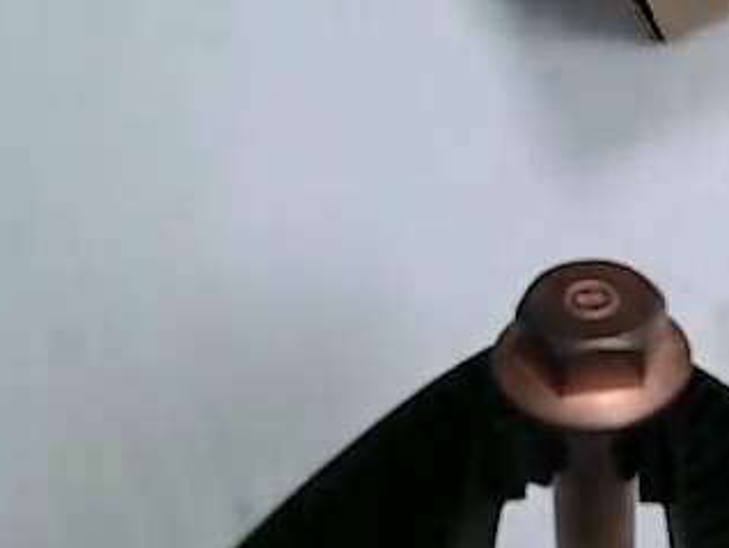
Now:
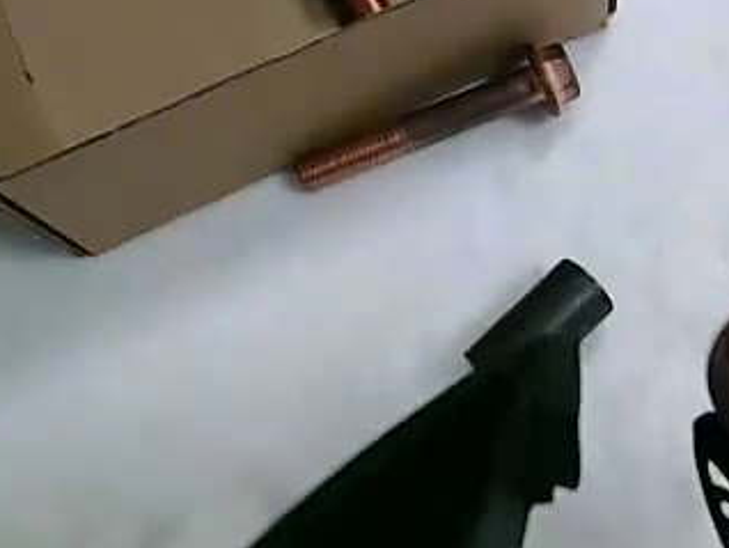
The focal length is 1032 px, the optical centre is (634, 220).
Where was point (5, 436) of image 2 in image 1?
[586, 226]
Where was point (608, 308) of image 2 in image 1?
out of view
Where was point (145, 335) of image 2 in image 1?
[718, 135]
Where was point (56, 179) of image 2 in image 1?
out of view
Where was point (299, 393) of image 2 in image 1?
out of view
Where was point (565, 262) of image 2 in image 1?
out of view
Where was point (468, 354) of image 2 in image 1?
out of view
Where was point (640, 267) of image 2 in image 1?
out of view
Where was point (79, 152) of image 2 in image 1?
out of view
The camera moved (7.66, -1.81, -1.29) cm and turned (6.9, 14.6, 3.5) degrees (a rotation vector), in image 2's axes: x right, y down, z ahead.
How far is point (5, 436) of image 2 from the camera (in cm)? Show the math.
Same point in image 1: (586, 226)
Lens distortion: small
With the camera's turn undone = (586, 226) rotated by (-6.9, -14.6, -3.5) degrees = (316, 366)
Disparity in x = 316 - 5 = 311 px
Pixels from centre = 316 - 634 = -318 px
Depth = (focal length * move right - pixels from centre * move ahead) / disparity = (1032 * 7.66 - (-318) * (-1.29)) / 311 = (7905.12 - 410.22) / 311 = 7494.9 / 311 = 24.1 cm
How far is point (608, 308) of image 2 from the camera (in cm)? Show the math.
Same point in image 1: out of view, so can't triangulate
Estimated depth: about 24.8 cm
